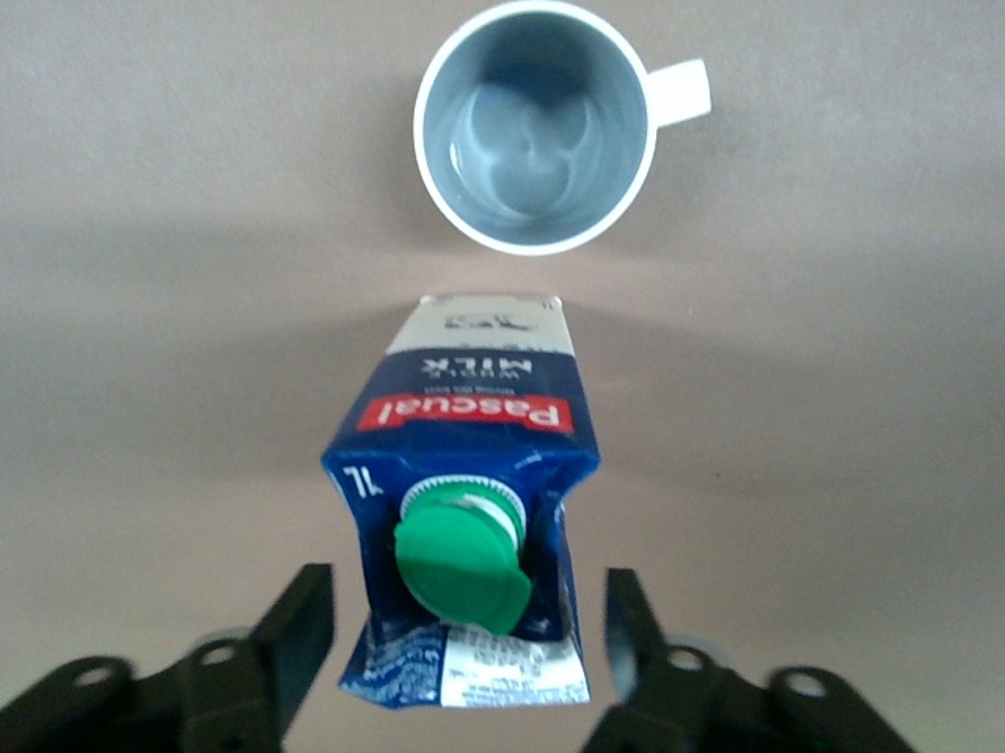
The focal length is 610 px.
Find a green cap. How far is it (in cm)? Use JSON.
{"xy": [462, 562], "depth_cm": 14.3}
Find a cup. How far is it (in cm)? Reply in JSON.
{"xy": [534, 126], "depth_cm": 29.4}
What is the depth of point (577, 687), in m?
0.157
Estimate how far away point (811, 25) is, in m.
0.279
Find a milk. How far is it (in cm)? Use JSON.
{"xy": [471, 487], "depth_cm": 14.7}
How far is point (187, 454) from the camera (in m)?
0.359
